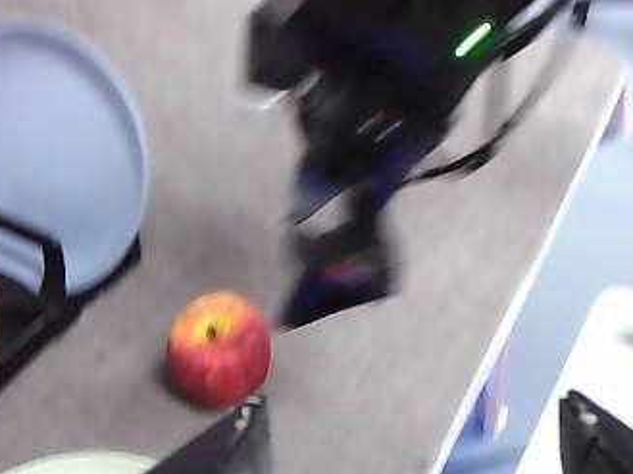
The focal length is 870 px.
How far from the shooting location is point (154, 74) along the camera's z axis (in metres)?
0.923

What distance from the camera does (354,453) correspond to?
24.29 inches

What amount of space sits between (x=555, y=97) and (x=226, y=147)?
0.358m

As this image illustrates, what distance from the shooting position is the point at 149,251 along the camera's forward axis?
0.749 m

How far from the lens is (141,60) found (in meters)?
0.938

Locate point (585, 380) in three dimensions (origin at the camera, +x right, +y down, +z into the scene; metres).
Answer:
(0.209, 0.112, 0.662)

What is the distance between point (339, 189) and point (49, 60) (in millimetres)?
330

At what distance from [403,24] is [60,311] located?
0.402 m

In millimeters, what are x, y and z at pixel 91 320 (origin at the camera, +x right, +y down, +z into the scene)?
(-171, 65, 696)

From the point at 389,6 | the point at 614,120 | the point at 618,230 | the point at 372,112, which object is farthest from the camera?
the point at 618,230

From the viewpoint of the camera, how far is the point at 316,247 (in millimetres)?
449

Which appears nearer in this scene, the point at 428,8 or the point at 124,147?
the point at 428,8

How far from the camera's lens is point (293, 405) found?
645 millimetres

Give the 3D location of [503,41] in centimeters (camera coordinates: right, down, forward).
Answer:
(8.8, -9.3, 40.9)

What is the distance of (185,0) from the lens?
102.3cm

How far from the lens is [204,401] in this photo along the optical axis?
0.635 metres

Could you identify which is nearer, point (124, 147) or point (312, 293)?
point (312, 293)

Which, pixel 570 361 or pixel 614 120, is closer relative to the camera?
pixel 570 361

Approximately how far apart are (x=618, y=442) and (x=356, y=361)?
1.918 ft

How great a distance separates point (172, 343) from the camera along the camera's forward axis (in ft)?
2.048

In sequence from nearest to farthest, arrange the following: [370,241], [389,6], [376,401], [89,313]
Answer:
[389,6], [370,241], [376,401], [89,313]

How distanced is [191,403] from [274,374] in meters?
0.063
